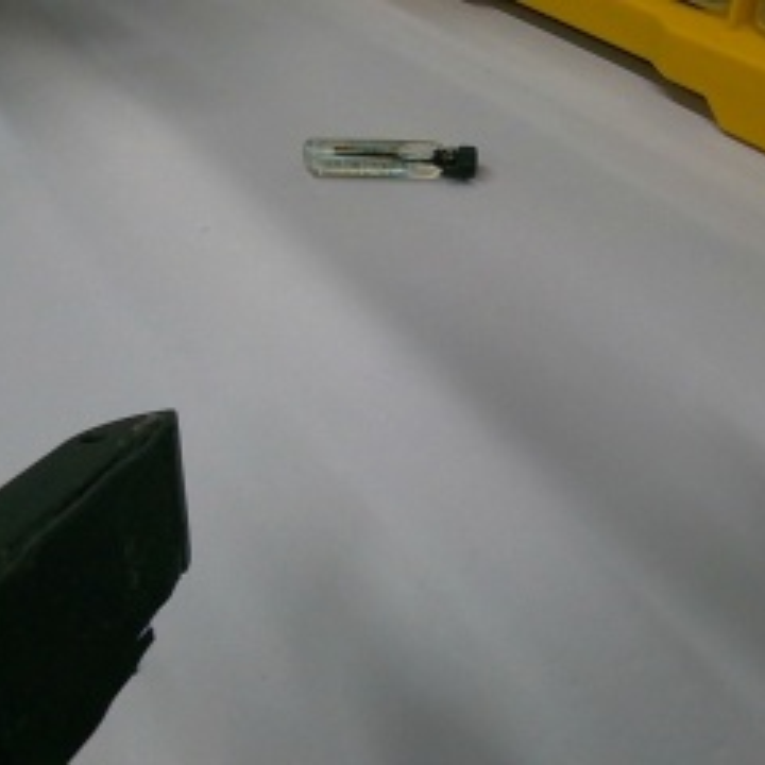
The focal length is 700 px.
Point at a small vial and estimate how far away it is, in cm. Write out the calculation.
Location: (342, 157)
Edges: (304, 157), (476, 160)
Size in pixels = √((476 - 304)² + (160 - 157)²) = 172 px
Real size ≈ 5.3 cm
Depth = focal length × real size / size in pixels = 700 × 5.3 / 172 = 21.6 cm
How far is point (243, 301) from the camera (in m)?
0.183
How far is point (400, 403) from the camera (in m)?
0.160
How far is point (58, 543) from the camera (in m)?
0.063
